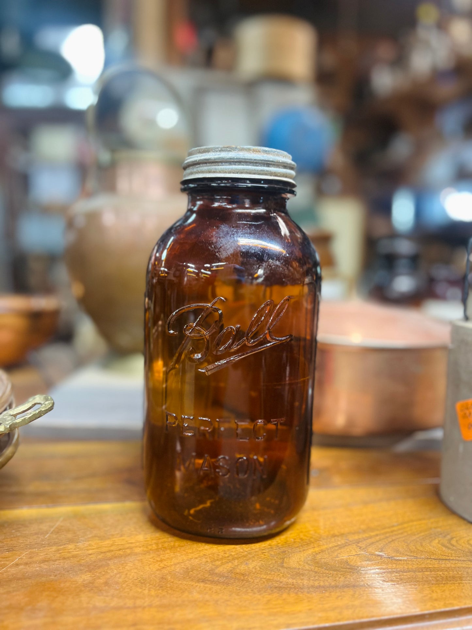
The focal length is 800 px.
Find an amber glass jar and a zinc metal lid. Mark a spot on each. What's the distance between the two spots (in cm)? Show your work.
Amber glass jar: pixel (232, 351), depth ≈ 51.5 cm
Zinc metal lid: pixel (239, 163), depth ≈ 49.3 cm
Difference across the image ≈ 11.7 cm
Depth difference = 51.5 - 49.3 = 2.2 cm
Total distance = sqrt(difference across the image^2 + depth difference^2) = sqrt(11.7^2 + 2.2^2) = 11.9 cm
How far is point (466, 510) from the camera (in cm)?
55.0
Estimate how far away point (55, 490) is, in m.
0.592
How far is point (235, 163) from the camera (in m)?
0.493
